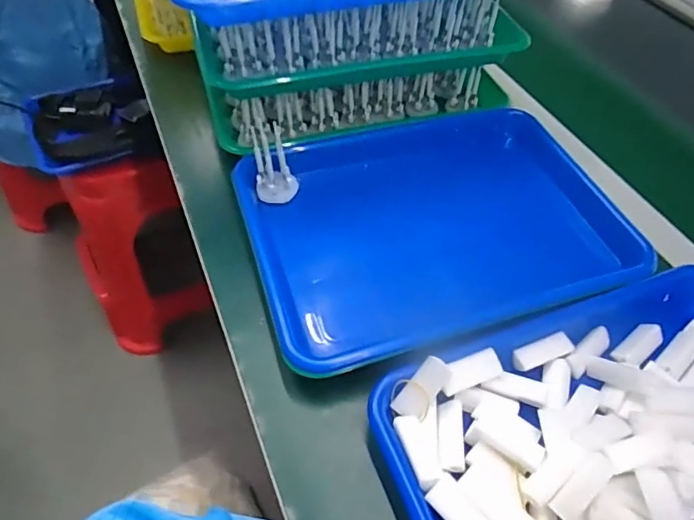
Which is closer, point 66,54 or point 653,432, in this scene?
point 653,432

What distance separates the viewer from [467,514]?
0.307 m

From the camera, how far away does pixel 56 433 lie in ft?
3.584

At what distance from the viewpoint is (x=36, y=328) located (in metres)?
1.157

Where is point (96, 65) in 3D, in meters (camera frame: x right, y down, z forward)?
(-0.533, -0.418, 1.133)

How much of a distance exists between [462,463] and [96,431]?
3.409 ft

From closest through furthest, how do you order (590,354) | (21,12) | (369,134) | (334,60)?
(590,354)
(334,60)
(369,134)
(21,12)

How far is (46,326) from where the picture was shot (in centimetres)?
115.8

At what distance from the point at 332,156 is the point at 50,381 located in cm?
90.5

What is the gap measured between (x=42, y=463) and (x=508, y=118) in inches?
43.36

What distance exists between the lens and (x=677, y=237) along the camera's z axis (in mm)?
482

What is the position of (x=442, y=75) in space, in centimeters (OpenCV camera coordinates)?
(11.7, -22.4, 60.8)

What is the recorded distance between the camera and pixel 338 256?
0.487 meters

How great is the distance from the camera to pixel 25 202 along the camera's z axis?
1.373 metres

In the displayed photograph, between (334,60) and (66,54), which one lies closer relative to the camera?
(334,60)

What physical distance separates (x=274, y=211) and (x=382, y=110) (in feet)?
0.612

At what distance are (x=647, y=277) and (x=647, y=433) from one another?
0.148 meters

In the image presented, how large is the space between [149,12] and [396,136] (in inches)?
15.74

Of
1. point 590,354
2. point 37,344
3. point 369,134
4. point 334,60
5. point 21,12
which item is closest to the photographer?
point 590,354

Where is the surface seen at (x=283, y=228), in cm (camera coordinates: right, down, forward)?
(-5.9, -3.0, 48.6)

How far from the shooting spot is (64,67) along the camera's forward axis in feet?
3.631

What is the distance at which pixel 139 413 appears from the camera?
118.3 cm

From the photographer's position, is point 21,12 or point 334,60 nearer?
point 334,60
